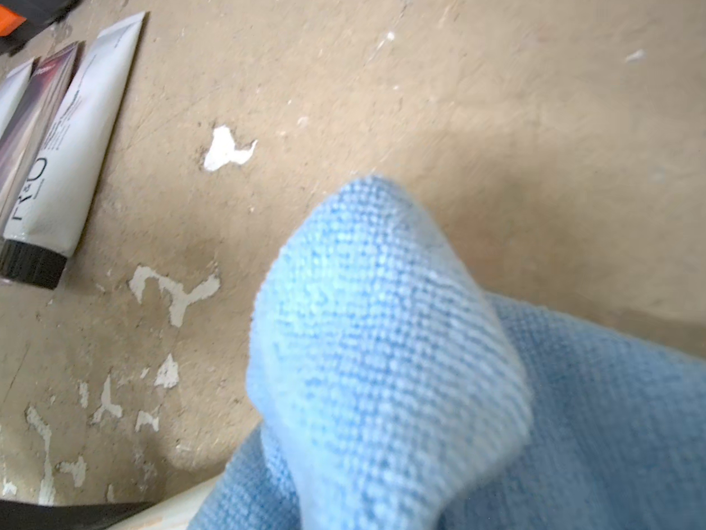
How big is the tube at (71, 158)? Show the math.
Physical span ≈ 15.9 cm
Opposite edges: (22, 282), (127, 18)
Span in the image = √((127 - 22)² + (282 - 18)²) = 284 px
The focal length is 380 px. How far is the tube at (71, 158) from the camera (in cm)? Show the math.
Depth = focal length · physical span / span in the image = 380 · 15.9 / 284 = 21.3 cm
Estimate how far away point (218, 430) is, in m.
0.15
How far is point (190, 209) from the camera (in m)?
0.18
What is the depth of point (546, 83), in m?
0.11
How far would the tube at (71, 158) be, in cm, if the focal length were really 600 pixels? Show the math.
Depth = focal length · physical span / span in the image = 600 · 15.9 / 284 = 33.6 cm
